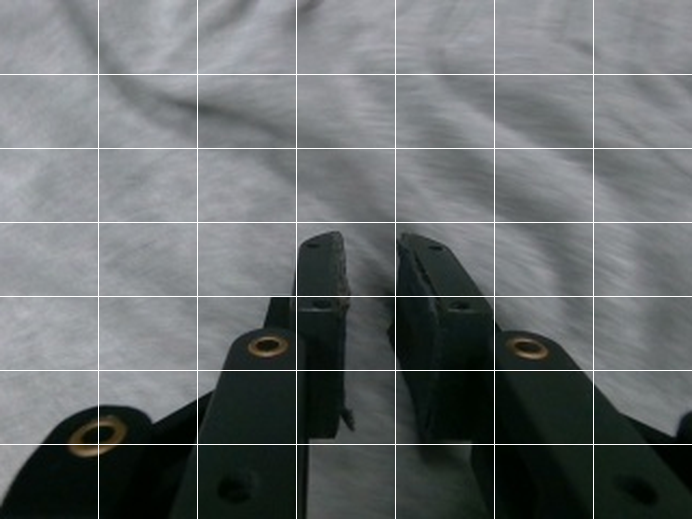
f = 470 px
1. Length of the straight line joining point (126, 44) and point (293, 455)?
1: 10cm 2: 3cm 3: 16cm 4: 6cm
3
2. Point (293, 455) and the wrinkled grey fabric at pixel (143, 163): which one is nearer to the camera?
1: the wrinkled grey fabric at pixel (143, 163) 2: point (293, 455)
2
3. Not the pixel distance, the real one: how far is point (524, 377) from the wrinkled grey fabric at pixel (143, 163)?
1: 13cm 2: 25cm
1
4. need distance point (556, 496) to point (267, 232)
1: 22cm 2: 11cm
2
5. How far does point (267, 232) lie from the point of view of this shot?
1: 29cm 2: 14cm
2
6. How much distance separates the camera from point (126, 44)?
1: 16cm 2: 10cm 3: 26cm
1
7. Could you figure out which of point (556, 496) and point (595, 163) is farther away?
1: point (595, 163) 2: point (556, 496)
1
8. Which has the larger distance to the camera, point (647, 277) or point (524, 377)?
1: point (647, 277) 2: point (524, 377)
1
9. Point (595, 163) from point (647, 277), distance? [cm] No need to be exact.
4cm
